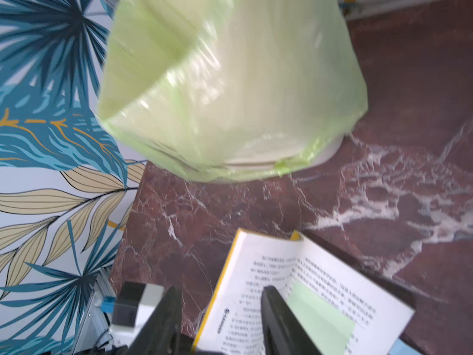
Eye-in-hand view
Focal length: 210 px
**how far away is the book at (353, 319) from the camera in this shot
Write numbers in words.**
twenty-four centimetres

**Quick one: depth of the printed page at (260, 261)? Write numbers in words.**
twenty-three centimetres

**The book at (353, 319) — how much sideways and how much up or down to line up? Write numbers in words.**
right sixteen centimetres, down sixteen centimetres

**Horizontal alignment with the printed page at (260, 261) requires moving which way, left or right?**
right

